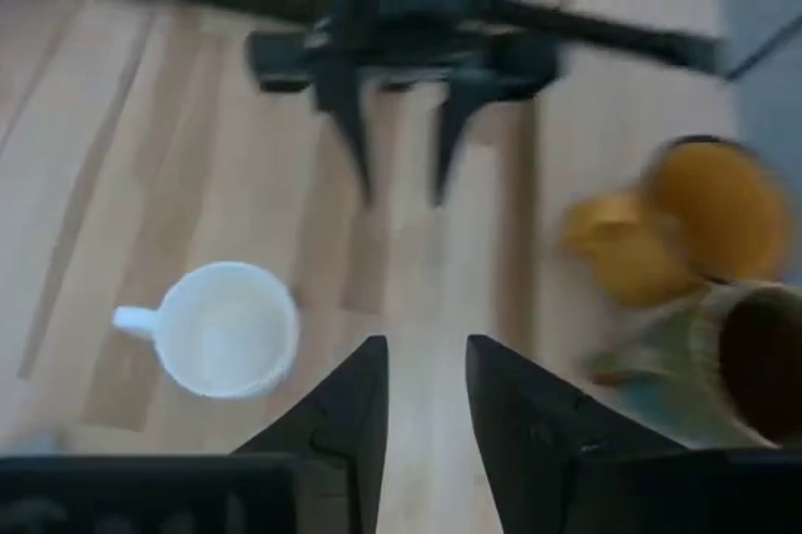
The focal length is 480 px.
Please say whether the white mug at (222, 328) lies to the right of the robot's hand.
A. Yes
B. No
B
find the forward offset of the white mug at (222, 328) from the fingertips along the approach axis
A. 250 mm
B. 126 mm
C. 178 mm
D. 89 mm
C
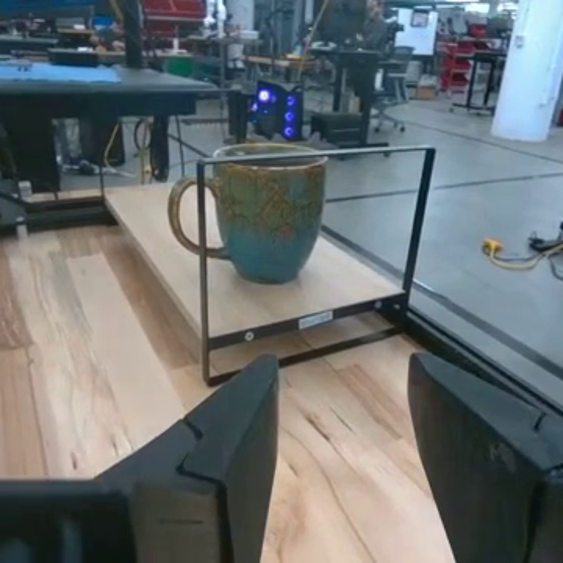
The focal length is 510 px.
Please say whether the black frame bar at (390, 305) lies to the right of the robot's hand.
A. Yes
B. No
A
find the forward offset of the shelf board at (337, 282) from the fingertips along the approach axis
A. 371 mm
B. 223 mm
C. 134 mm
A
